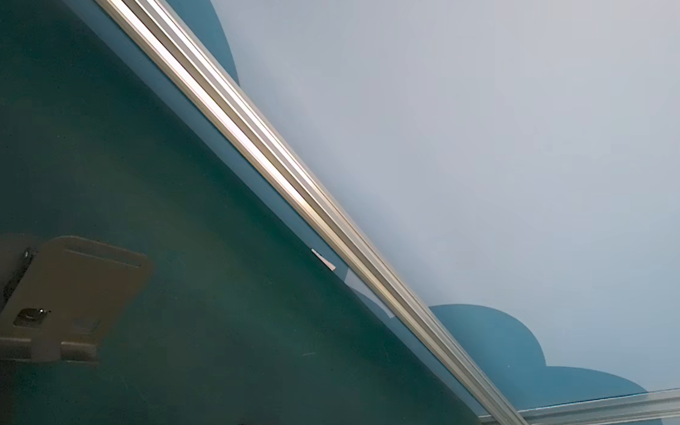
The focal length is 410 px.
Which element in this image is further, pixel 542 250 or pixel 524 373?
pixel 524 373

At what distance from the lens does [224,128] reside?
1.289ft

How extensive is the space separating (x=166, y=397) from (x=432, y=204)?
33.4 cm

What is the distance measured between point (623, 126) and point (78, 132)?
0.485 metres

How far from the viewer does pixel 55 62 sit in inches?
14.13

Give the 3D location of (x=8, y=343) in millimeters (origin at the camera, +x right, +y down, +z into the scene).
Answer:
(-186, 70, 226)

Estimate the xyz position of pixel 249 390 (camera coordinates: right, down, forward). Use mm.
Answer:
(-89, 166, 387)

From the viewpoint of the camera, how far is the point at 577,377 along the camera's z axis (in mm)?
680

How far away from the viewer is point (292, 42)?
388 millimetres

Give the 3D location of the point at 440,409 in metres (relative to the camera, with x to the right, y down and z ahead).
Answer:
(0.180, 0.332, 0.684)

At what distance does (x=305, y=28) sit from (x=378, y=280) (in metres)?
0.282

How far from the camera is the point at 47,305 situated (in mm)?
225

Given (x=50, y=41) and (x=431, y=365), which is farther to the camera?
(x=431, y=365)

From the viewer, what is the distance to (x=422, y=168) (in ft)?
1.485

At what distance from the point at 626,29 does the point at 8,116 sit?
1.563 ft

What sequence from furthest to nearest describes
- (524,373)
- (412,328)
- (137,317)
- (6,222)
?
(524,373) → (412,328) → (137,317) → (6,222)

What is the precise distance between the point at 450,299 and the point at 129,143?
45.5cm

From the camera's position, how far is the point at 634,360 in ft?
2.049

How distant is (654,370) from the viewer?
63.3cm

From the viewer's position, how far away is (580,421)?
28.99 inches

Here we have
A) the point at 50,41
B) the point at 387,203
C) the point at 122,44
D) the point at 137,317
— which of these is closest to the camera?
the point at 137,317

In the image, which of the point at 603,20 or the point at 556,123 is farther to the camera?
the point at 556,123

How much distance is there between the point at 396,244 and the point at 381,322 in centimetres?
15.4
